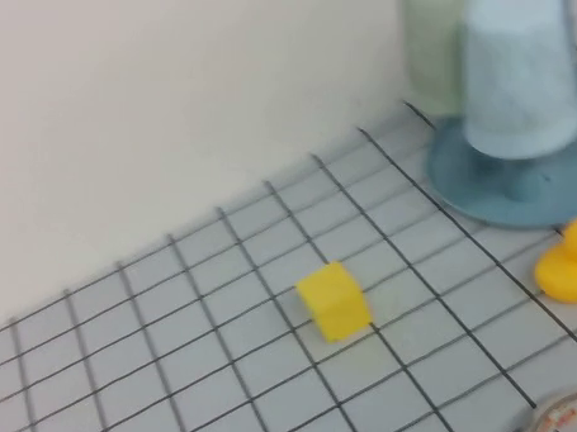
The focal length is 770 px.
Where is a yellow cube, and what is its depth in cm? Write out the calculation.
Pixel: (332, 294)
Edge pixels: (317, 270), (353, 332)
Size in the image = √((353 − 317)² + (332 − 270)²) = 72 px
True size ≈ 5.0 cm
Distance from the camera = focal length × true size ÷ size in the image = 770 × 5.0 ÷ 72 = 53.5 cm
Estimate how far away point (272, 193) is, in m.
0.677
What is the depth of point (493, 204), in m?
0.583
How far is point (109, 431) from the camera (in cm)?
53.0
